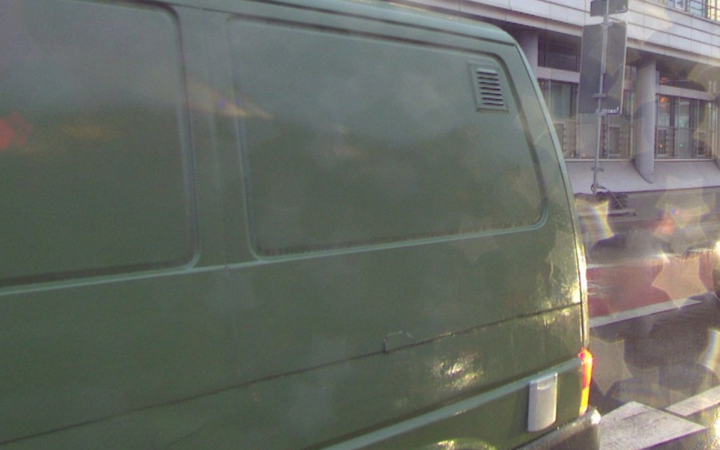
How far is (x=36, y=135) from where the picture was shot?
1.18 metres

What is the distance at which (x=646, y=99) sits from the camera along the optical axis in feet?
65.4

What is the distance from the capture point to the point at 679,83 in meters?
22.3

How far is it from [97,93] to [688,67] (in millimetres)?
25154

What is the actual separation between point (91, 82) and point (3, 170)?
0.29 meters

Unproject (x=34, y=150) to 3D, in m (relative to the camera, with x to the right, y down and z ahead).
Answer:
(-0.51, -0.12, 1.15)

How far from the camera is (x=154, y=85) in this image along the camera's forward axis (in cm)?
128

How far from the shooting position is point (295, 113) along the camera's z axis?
1.42 meters

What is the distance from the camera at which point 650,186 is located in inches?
782

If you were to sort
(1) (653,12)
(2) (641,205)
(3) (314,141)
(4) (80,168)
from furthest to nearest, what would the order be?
(1) (653,12), (2) (641,205), (3) (314,141), (4) (80,168)

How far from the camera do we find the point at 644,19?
60.1 feet

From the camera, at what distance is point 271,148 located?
53.2 inches

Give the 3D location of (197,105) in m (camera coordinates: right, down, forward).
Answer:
(-0.30, -0.22, 1.31)

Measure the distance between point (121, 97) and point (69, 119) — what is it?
0.30ft

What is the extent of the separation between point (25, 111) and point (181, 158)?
25 cm

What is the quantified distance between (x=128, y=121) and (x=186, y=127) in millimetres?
97

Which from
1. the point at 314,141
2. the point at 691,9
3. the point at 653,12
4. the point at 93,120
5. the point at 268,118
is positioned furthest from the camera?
the point at 691,9

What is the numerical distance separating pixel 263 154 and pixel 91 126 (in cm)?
36

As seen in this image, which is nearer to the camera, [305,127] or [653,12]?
[305,127]

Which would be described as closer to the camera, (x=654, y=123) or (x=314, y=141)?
(x=314, y=141)

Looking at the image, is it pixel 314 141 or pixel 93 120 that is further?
pixel 314 141

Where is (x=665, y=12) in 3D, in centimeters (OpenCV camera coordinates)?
(931, -621, 1903)

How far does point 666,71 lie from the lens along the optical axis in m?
21.8
